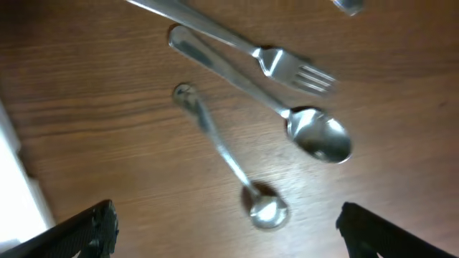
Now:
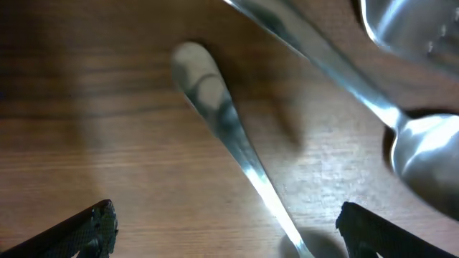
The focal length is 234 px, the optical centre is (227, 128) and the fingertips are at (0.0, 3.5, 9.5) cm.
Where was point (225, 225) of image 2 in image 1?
[208, 185]
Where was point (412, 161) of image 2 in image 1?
[298, 134]
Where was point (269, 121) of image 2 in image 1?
[226, 120]
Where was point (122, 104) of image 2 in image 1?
[147, 118]
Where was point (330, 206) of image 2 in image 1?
[266, 165]
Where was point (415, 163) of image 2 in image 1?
[300, 134]
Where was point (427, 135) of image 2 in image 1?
[300, 119]
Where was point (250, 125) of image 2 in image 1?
[216, 123]
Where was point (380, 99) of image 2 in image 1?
[277, 104]
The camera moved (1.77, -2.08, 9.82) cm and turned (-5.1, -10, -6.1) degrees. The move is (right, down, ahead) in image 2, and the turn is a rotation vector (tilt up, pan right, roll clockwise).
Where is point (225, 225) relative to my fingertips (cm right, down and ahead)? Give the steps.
In image 1: (208, 185)
Lens distortion: small
Without the rotation = (208, 185) rotated by (5.1, 10, 6.1) degrees = (244, 163)
Shift in y = 163 − 225 = -62 px
Pixels from centre = 163 − 128 = 35 px
Depth = (focal length × move down − pixels from centre × move ahead) / shift = (234 × (-2.08) − 35 × 9.82) / (-62) = (-486.72 − 343.7) / (-62) = -830.42 / (-62) = 13.4 cm
Right of the camera = (x − centre x) × depth / focal length = (225 − 227) × 13.4 / 234 = -0.1 cm
Down from the camera = (y − centre y) × depth / focal length = (225 − 128) × 13.4 / 234 = 5.6 cm
From the fingertips = (right, down, depth) − fingertips = (-0.1, 5.6, 13.4) − (0.0, 3.5, 9.5) = (-0.1, 2.1, 3.9) cm
Is that point where the fingertips would close? no
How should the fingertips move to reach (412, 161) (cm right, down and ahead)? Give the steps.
In image 1: (298, 134)
Lens distortion: small
Without the rotation = (298, 134) rotated by (5.1, 10, 6.1) degrees = (346, 123)
Shift in x = 346 − 412 = -66 px
Pixels from centre = 346 − 227 = 119 px
Depth = (focal length × move right − pixels from centre × move ahead) / shift = (234 × 1.77 − 119 × 9.82) / (-66) = (414.18 − 1168.58) / (-66) = -754.4 / (-66) = 11.4 cm
Right of the camera = (x − centre x) × depth / focal length = (412 − 227) × 11.4 / 234 = 9.0 cm
Down from the camera = (y − centre y) × depth / focal length = (161 − 128) × 11.4 / 234 = 1.6 cm
From the fingertips = (right, down, depth) − fingertips = (9.0, 1.6, 11.4) − (0.0, 3.5, 9.5) = (9.0, -1.9, 1.9) cm
Is that point where the fingertips would close? no
